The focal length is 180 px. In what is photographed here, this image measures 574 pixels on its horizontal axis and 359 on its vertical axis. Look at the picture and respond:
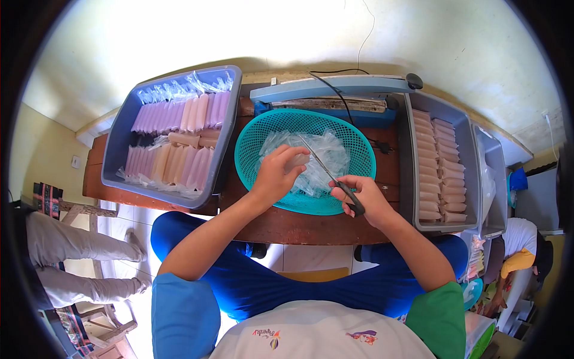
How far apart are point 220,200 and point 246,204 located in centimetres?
20.8

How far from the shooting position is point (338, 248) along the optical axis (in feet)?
2.382

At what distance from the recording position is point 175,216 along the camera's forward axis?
379 mm

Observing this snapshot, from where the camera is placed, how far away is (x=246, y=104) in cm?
52.8

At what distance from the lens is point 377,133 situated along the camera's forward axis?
0.523 metres

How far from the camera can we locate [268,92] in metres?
0.389

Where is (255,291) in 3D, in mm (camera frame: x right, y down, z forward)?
(-83, 285, 405)

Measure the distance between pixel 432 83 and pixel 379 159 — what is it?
0.353 m

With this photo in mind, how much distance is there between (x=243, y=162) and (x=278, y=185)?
12.7 cm

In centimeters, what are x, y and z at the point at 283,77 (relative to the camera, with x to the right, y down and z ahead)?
(-1.1, -30.3, 48.9)

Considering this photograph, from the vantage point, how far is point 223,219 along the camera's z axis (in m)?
0.306

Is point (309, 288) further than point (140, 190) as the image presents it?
Yes

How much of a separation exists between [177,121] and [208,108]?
11.1cm

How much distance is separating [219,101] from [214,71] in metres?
0.089

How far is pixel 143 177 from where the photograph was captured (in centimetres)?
39.0

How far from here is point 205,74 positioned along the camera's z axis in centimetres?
41.0

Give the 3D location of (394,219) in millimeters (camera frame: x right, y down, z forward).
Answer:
(184, 67, 271)

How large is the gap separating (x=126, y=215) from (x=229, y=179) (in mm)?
918

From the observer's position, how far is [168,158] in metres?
0.441
